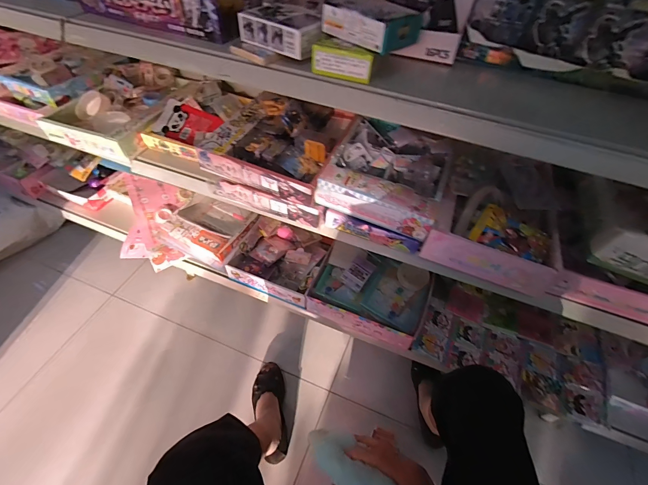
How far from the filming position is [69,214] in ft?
3.539

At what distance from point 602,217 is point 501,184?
181 millimetres

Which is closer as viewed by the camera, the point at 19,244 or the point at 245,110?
the point at 245,110

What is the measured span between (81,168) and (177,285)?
50.4 centimetres

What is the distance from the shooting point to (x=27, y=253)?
1.160 m

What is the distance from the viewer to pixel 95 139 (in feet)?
2.385

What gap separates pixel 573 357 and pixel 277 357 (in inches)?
33.16

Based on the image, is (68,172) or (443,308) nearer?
(443,308)

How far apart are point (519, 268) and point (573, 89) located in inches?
11.02

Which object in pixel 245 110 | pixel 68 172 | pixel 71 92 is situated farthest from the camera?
pixel 68 172

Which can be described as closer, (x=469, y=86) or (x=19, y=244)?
(x=469, y=86)

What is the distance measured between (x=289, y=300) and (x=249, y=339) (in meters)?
0.259

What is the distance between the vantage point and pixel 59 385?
2.988ft

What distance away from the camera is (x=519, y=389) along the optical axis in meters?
0.707

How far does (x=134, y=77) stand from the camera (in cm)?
88.5

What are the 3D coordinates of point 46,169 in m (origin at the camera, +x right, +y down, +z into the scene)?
(-0.925, -0.242, 1.075)

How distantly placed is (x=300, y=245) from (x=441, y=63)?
59.4 cm

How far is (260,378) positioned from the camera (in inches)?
33.59

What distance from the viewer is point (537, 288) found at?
527mm

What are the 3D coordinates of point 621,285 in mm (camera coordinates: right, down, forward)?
(485, 71, 503)

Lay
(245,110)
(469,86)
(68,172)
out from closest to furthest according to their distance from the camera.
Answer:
(469,86) → (245,110) → (68,172)

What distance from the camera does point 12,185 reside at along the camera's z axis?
1.072m

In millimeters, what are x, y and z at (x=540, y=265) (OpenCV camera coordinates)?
(343, 37, 491)
